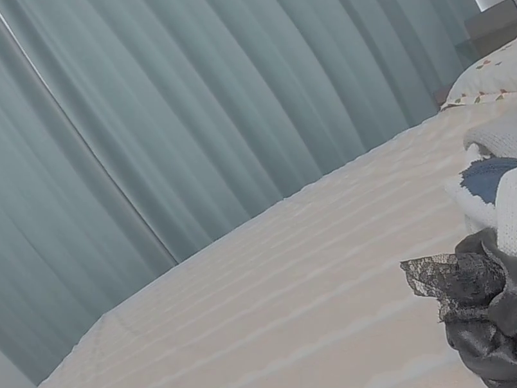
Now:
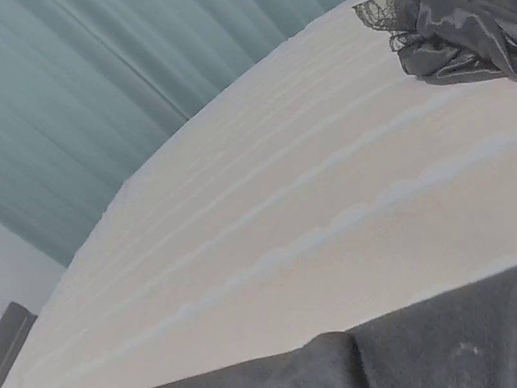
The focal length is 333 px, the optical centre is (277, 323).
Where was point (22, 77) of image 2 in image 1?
[21, 183]
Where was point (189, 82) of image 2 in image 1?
[181, 224]
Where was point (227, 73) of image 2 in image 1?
[222, 222]
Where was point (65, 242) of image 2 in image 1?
[35, 355]
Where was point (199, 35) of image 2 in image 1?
[197, 180]
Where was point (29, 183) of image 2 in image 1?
[9, 289]
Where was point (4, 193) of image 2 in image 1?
out of view
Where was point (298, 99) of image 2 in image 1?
[297, 318]
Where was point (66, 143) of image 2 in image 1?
[52, 260]
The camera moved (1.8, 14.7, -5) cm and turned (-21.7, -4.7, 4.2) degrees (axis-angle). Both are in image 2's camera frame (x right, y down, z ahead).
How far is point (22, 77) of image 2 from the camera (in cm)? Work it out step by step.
Match in image 1: (21, 183)
Lens distortion: too large to triangulate
Estimated depth: about 120.0 cm
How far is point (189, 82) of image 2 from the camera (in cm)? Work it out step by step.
Match in image 1: (181, 224)
Lens distortion: too large to triangulate
Estimated depth: about 128.6 cm
